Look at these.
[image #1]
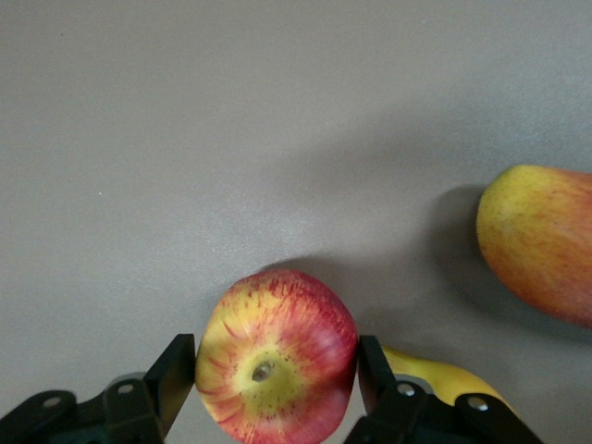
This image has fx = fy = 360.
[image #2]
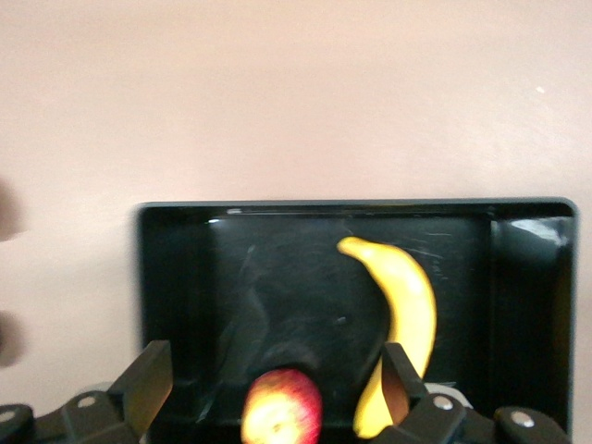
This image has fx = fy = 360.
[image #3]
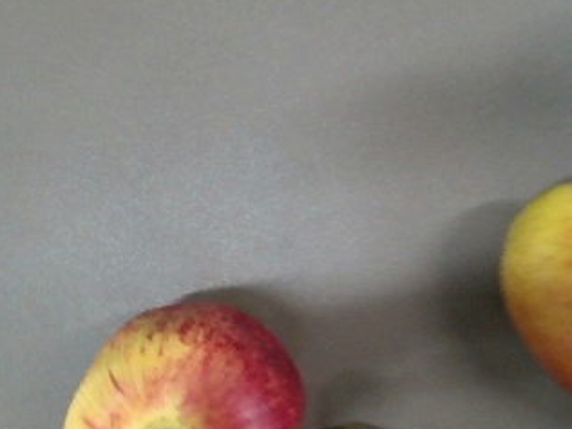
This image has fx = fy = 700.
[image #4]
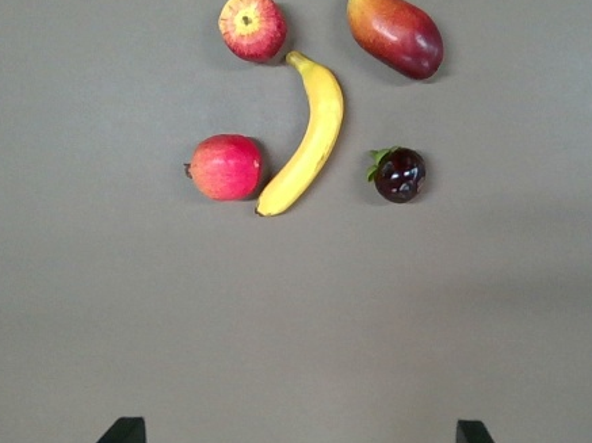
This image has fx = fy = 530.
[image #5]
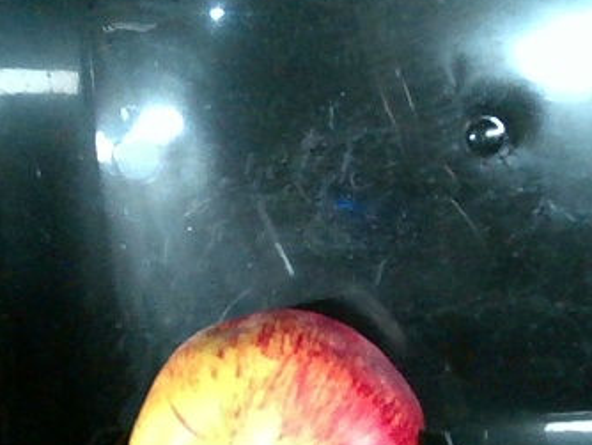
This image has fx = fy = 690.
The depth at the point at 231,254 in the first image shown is 0.201 m.
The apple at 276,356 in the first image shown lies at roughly 0.135 m from the camera.
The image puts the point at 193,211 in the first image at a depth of 0.202 m.
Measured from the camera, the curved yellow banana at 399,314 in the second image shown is 0.322 m away.
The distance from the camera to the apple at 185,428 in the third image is 0.191 m.
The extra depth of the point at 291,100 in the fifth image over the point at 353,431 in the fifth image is 0.057 m.
